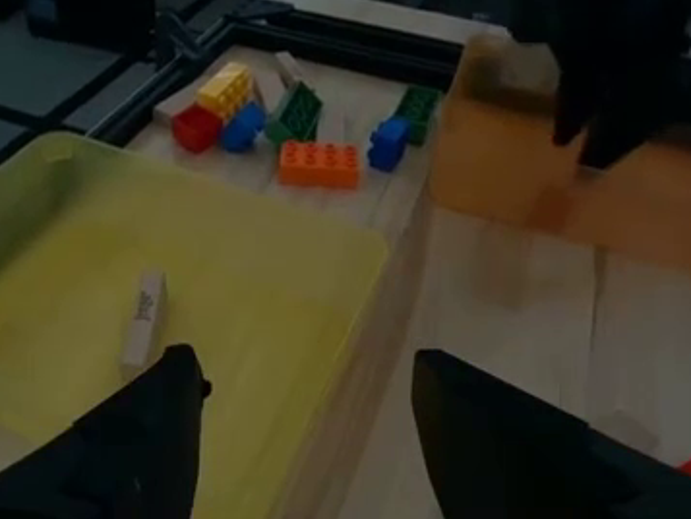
Checking: how far is the point at (x=179, y=297) from the point at (x=297, y=518)?
a. 6.6 inches
b. 4.5 inches
a
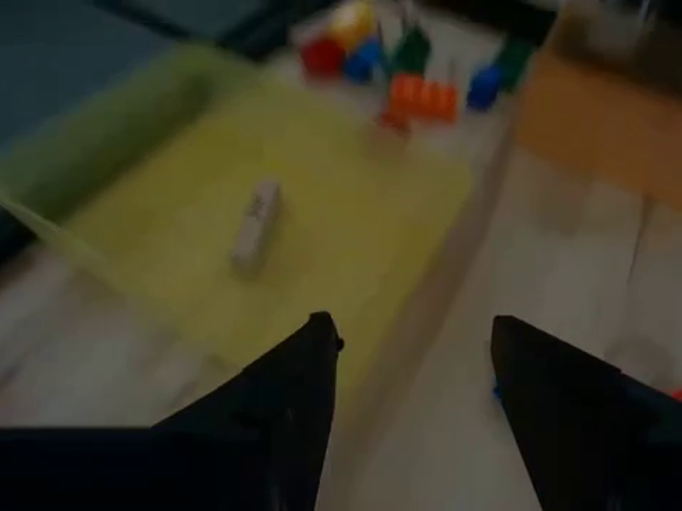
Checking: how far is the point at (x=290, y=36) from the point at (x=648, y=47)?
a. 7.4 inches
b. 15.0 inches
b
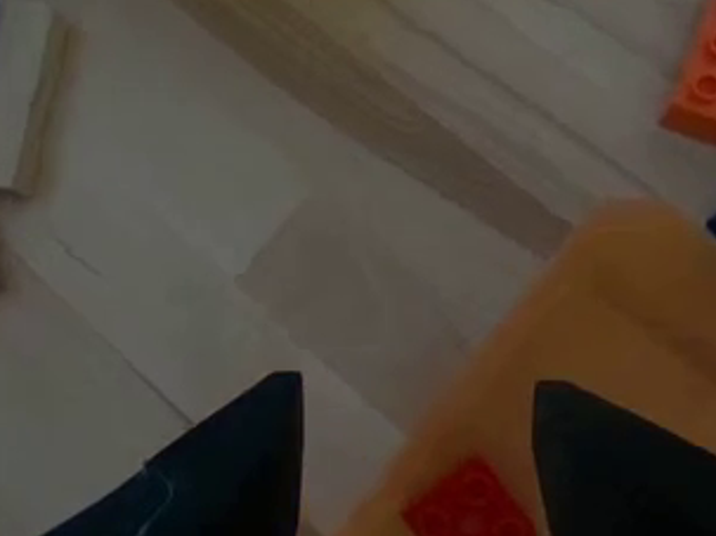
Checking: how far is the point at (x=235, y=421) from the point at (x=341, y=423)?
a. 3.7 inches
b. 1.9 inches
c. 7.2 inches
d. 13.8 inches
c
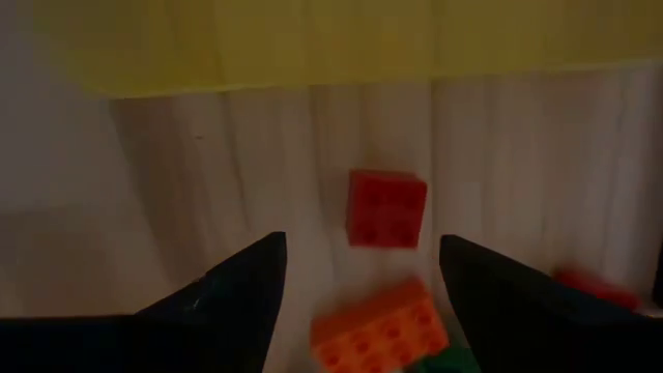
Checking: how far is the point at (x=306, y=110) from the point at (x=584, y=59)?
a. 24.9 inches
b. 5.3 inches
c. 11.5 inches
b
